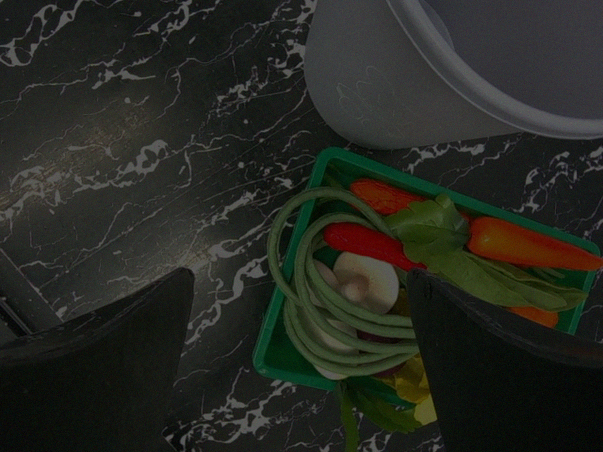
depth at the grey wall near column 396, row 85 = 227 millimeters.
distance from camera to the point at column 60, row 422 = 68 millimeters.
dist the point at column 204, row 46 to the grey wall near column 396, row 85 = 265 millimeters.
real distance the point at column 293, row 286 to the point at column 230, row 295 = 93 millimeters.
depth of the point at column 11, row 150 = 375 millimeters.
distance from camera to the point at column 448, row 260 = 387 millimeters.
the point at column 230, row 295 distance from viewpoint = 429 millimeters.
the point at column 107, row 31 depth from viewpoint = 382 millimeters.
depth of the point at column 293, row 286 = 377 millimeters.
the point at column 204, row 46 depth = 401 millimeters.
